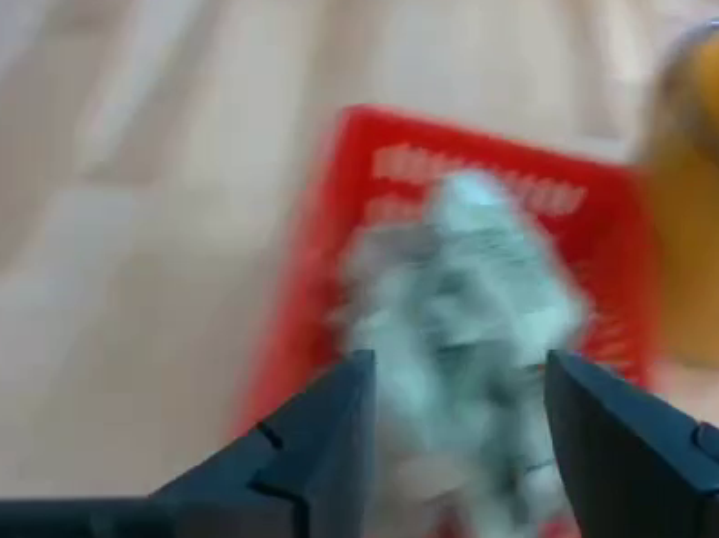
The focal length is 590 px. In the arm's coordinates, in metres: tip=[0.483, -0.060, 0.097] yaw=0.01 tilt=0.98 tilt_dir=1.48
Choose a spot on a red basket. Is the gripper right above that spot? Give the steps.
Red basket: at (395, 149)
Spot straight below the gripper: (429, 471)
Error right in the picture ~ -0.012 m
Error up in the picture ~ 0.115 m
Picture right, in the arm's axes = (cos(yaw), sin(yaw)) = (cos(0.01), sin(0.01)) = (1.000, 0.010)
Picture up, in the arm's axes = (-sin(yaw), cos(yaw)) = (-0.010, 1.000)
Move = error right * picture right + error up * picture up = -0.012 * (1.000, 0.010) + 0.115 * (-0.010, 1.000) = (-0.013, 0.115) m
New position = tip + move = (0.483, -0.060) + (-0.013, 0.115) = (0.470, 0.055) m
Length of the move = sqrt((-0.013)**2 + 0.115**2) = 0.116 m
Lined up (within 0.02 m)? 0.116 >= 0.02, so no
